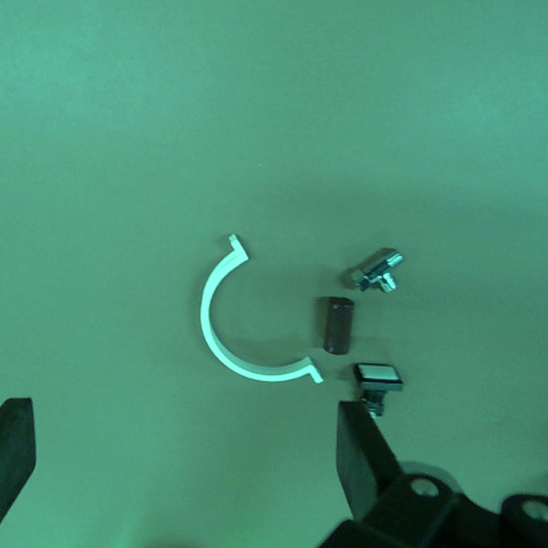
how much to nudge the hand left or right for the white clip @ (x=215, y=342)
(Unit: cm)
right 0.7
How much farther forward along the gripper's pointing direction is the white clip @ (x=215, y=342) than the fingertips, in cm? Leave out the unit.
41.9
